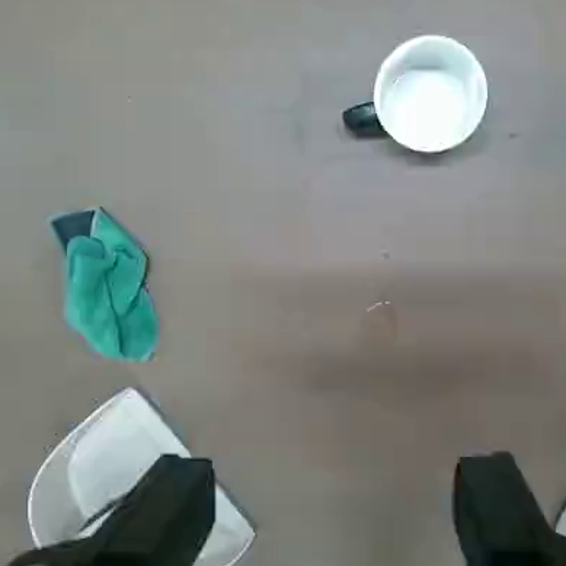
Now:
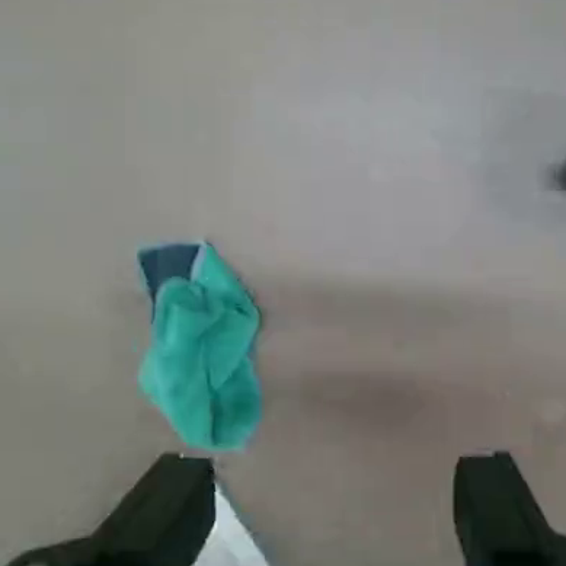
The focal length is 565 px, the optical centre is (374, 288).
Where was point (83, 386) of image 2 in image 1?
[26, 326]
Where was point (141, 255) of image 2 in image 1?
[53, 222]
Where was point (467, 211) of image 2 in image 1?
[285, 162]
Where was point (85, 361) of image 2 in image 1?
[25, 307]
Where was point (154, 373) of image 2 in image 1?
[71, 306]
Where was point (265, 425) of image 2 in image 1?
[164, 339]
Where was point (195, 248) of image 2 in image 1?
[92, 212]
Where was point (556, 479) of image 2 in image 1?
[383, 355]
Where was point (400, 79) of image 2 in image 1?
[221, 69]
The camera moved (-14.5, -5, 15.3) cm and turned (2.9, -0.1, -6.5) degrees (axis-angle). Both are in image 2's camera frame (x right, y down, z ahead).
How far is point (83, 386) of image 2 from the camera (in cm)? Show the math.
In image 1: (26, 326)
Lens distortion: small
Without the rotation = (26, 326) rotated by (-2.9, 0.1, 6.5) degrees = (23, 315)
Shift in y = 315 − 386 = -71 px
Pixels from centre = 315 − 288 = 27 px
Depth = (focal length × move down − pixels from centre × move ahead) ÷ shift = (565 × (-5) − 27 × 15.3) ÷ (-71) = (-2825 − 413.1) ÷ (-71) = -3238.1 ÷ (-71) = 45.6 cm
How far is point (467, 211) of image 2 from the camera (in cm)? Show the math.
In image 1: (285, 162)
Lens distortion: small
Without the rotation = (285, 162) rotated by (-2.9, 0.1, 6.5) degrees = (300, 183)
Shift in x = 300 − 467 = -167 px
Pixels from centre = 300 − 374 = -74 px
Depth = (focal length × move right − pixels from centre × move ahead) ÷ shift = (565 × (-14.5) − (-74) × 15.3) ÷ (-167) = (-8192.5 − (-1132.2)) ÷ (-167) = -7060.3 ÷ (-167) = 42.3 cm
